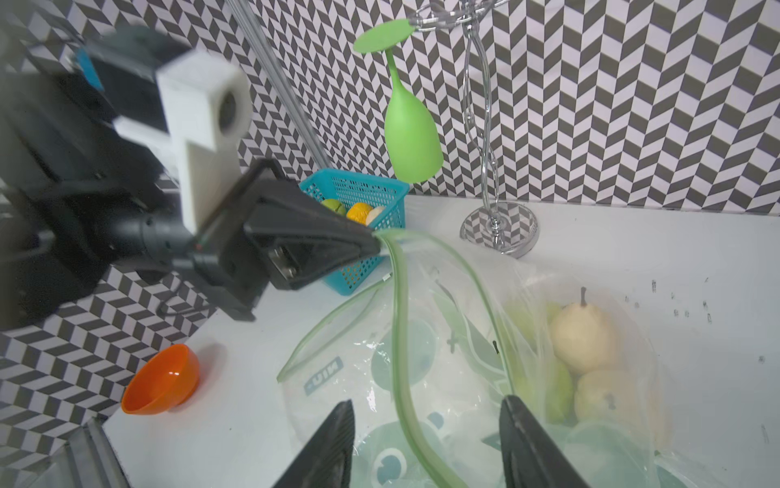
Q1. Which way is the pale yellow pear @ (581, 338), left or right of the gripper jaws?
A1. right

Q2. Project the fingertip-to-pale yellow pear @ (581, 338) vector onto the approach axis: how long is it, in inches? Round it. Digits only.
A2. 7

